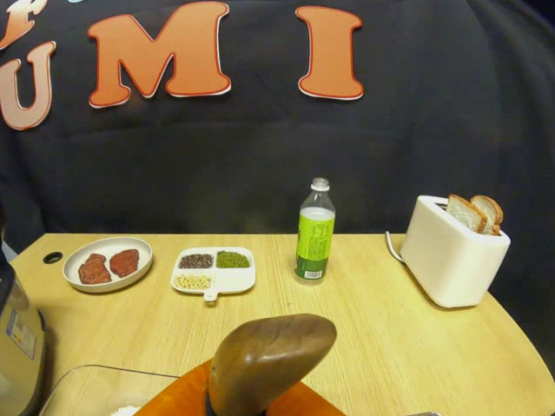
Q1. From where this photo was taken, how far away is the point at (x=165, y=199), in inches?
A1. 27.4

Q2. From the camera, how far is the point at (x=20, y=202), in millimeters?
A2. 646

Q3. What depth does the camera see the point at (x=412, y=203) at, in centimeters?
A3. 76.1

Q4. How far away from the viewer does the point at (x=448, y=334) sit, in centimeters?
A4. 35.3

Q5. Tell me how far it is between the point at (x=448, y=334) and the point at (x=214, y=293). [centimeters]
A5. 41.9

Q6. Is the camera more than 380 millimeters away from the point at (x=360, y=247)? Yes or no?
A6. Yes.

